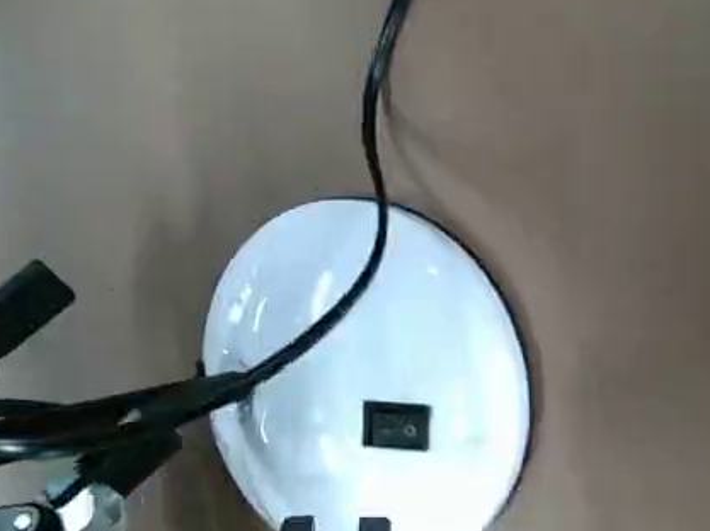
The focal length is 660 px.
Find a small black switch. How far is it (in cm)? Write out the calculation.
Position in the image: (395, 426)
Endpoints: (396, 402), (396, 448)
Span in the image = 448 - 402 = 46 px
Actual span ~ 1.6 cm
Distance from the camera = focal length * actual span / span in the image = 660 * 1.6 / 46 = 23.0 cm
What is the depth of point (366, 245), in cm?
22.3
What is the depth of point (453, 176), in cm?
21.6
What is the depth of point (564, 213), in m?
0.198
